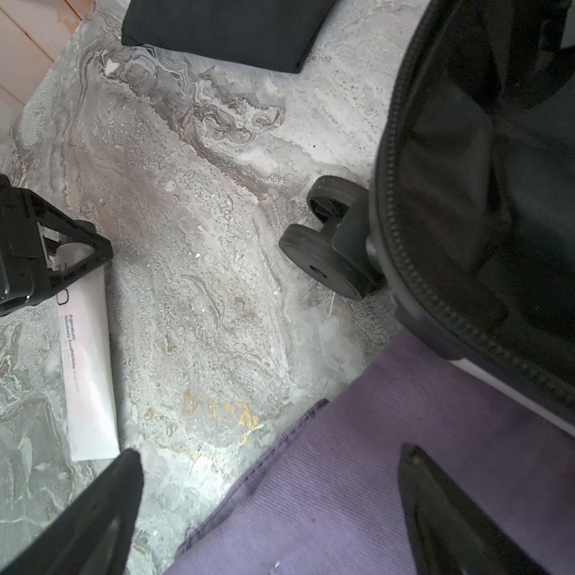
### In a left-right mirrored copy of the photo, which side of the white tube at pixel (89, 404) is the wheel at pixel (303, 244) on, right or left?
Left

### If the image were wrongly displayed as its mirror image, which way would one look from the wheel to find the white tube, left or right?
Right

